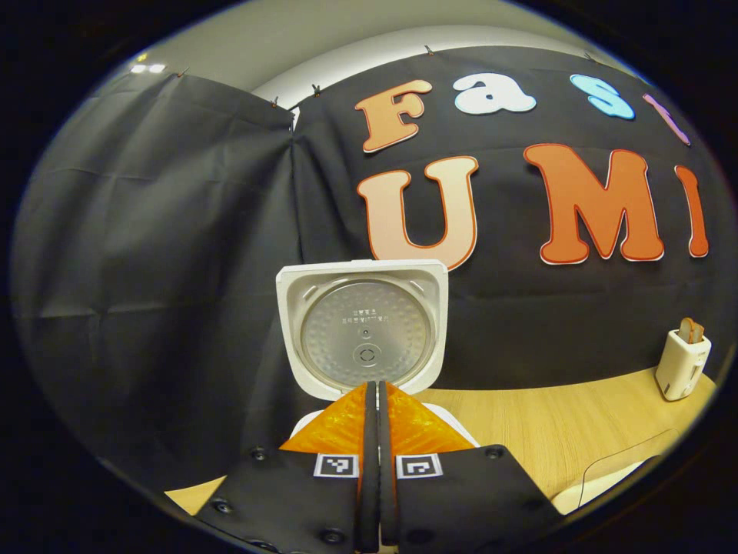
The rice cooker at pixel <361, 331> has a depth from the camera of 0.330 meters.
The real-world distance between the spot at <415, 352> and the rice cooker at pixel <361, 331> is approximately 0.089 meters.
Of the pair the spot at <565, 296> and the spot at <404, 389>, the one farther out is the spot at <565, 296>.
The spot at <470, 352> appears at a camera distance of 0.561 meters.
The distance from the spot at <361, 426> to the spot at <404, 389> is 0.285 meters.
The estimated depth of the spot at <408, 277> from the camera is 0.317 meters.
